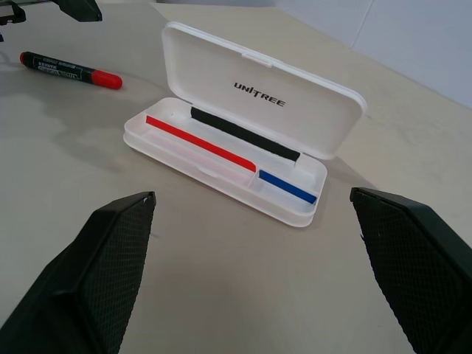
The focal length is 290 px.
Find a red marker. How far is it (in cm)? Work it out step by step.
Position in the image: (70, 68)
Endpoints: (20, 58), (122, 84)
Apparent span = √((122 - 20)² + (84 - 58)²) = 105 px
Actual span ≈ 12.5 cm
Distance = focal length × actual span / apparent span = 290 × 12.5 / 105 = 34.5 cm
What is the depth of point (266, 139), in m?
0.30
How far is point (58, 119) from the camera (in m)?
0.29
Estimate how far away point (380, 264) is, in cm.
8.2
